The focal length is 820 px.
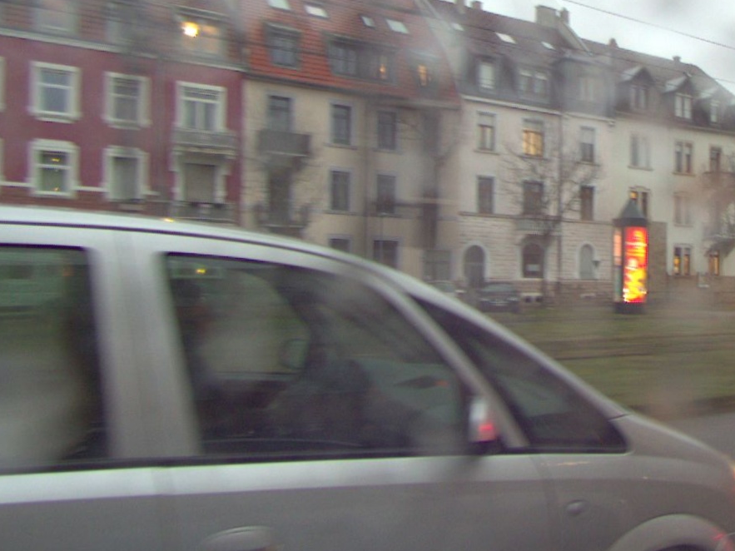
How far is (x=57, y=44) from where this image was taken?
122 ft

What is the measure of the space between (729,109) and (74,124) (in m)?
42.7

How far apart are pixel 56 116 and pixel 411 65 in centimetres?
3243

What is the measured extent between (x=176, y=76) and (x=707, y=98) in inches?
1405

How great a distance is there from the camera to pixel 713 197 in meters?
54.7

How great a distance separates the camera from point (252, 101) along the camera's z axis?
4073 cm

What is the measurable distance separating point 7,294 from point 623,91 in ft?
174

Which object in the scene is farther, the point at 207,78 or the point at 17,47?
the point at 207,78

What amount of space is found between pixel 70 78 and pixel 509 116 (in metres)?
22.7

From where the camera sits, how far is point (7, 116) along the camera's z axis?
36507 mm

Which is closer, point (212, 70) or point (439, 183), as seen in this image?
point (439, 183)

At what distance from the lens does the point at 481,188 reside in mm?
46543

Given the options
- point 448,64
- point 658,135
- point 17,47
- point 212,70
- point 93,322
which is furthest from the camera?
point 658,135

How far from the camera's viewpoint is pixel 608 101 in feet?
163

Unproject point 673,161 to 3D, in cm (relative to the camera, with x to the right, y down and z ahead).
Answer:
(2067, -741, 5271)

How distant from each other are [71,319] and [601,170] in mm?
50519

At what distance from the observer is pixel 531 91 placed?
4740cm

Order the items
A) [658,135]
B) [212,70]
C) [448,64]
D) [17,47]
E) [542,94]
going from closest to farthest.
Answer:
[448,64] < [17,47] < [212,70] < [542,94] < [658,135]

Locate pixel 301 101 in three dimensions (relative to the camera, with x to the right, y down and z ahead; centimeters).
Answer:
(-307, -829, 4165)

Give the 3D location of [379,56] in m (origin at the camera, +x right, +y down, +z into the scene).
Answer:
(0.13, -1.96, 7.70)

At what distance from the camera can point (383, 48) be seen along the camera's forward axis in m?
7.75

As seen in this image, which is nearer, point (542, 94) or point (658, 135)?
point (542, 94)

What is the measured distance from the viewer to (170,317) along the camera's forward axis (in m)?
2.04
